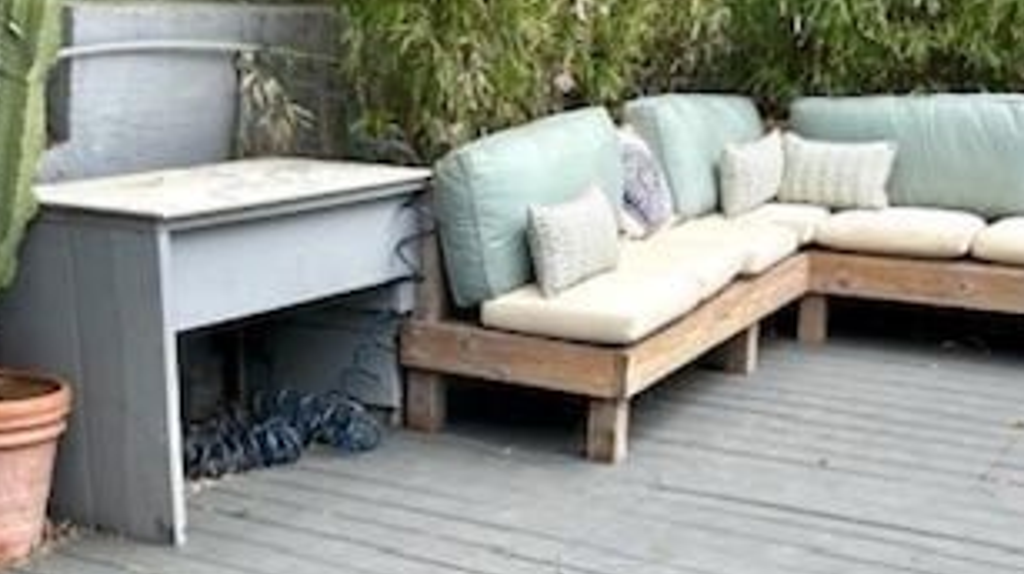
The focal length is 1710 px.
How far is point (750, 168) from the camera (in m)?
5.81
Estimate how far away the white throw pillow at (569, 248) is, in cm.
443.0
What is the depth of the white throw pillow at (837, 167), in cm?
592.2
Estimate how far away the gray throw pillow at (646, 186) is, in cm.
531.2
